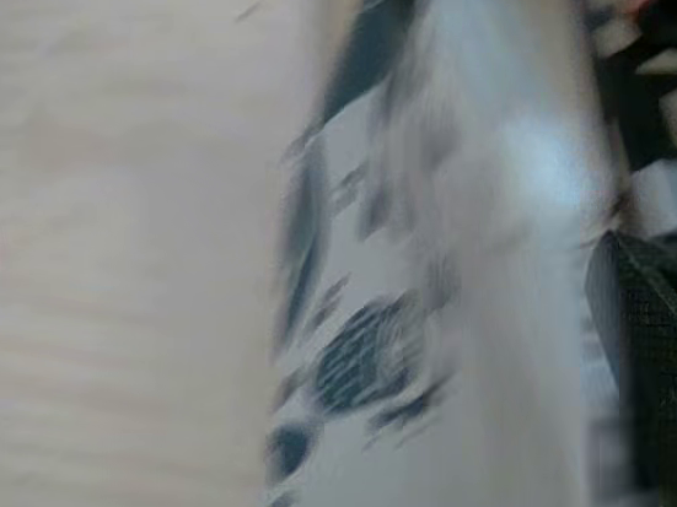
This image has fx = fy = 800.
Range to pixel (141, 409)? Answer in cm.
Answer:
25.1 cm
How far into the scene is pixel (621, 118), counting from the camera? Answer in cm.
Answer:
57.7 cm
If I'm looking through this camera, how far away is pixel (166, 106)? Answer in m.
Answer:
0.325 m
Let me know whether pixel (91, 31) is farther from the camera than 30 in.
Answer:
no
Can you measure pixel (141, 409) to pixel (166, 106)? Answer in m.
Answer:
0.135 m
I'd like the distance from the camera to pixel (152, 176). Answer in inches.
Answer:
12.0 in
